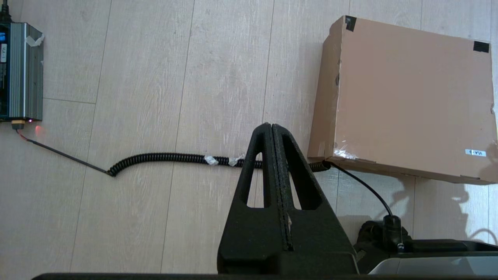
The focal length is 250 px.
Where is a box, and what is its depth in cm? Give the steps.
Pixel: (405, 123)
Edges: (402, 173), (422, 31)
Size in the image = sqrt((422 - 402)^2 + (173 - 31)^2) = 143 px
Actual size ≈ 30.6 cm
Depth = focal length * actual size / size in the image = 250 * 30.6 / 143 = 53.5 cm
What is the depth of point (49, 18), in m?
0.609
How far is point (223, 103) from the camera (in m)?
0.628
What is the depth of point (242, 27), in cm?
62.4
